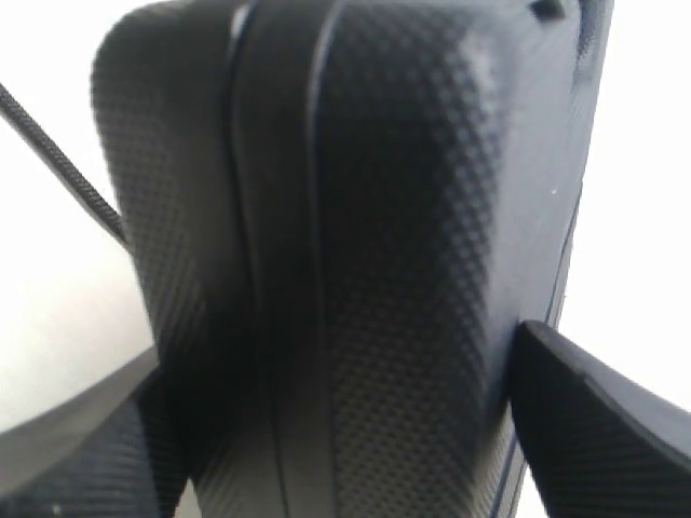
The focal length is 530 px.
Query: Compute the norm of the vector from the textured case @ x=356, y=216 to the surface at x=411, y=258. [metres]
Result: 0.009 metres
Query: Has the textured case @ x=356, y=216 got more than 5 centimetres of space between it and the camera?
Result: yes
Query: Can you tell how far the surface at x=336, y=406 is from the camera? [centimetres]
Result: 8.3 centimetres
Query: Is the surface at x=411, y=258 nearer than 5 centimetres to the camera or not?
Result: no
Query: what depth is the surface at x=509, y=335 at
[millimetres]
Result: 97 millimetres
